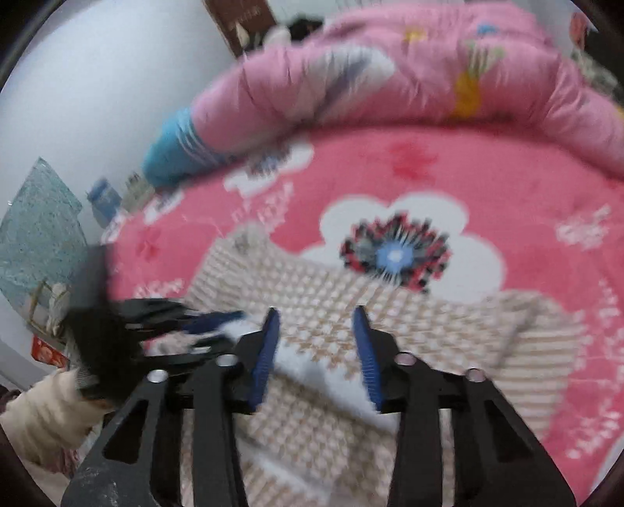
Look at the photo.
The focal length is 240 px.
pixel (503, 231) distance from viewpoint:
23.5cm
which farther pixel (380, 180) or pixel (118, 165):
pixel (118, 165)
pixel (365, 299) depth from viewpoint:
22.6cm
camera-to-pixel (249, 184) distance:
55.6cm
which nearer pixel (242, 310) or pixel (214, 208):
pixel (242, 310)
